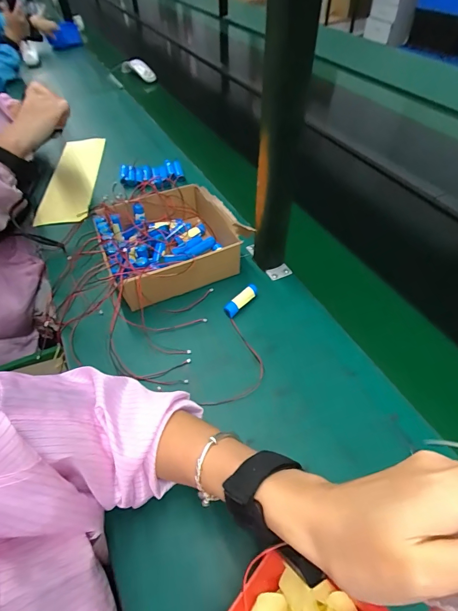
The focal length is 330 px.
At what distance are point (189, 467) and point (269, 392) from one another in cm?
18.4

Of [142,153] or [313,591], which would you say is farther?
[142,153]

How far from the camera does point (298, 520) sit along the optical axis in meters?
0.204

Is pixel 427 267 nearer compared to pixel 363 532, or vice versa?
pixel 363 532

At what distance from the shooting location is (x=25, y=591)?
0.193m

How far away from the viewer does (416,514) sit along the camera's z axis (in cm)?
15.7

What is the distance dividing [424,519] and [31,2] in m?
2.225

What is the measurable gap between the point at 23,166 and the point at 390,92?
57.86 inches

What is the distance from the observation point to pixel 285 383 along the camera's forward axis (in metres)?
0.459

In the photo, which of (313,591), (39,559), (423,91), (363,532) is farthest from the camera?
(423,91)

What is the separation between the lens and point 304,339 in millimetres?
516

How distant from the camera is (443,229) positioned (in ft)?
3.389

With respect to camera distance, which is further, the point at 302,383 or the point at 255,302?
the point at 255,302

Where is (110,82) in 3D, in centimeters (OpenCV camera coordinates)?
(-40.8, -76.8, 115.1)

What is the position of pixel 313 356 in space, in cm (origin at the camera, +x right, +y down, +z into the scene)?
(12.6, 7.7, 50.0)

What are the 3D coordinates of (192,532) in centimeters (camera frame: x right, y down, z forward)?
(-3.9, 24.6, 36.2)

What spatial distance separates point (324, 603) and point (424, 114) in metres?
1.718

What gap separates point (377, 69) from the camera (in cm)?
130.8

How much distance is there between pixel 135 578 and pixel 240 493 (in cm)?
21.1

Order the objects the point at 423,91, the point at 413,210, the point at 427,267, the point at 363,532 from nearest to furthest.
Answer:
the point at 363,532, the point at 413,210, the point at 427,267, the point at 423,91

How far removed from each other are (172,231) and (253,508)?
49.0 centimetres

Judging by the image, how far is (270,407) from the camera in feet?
1.445

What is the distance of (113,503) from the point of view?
0.987 feet
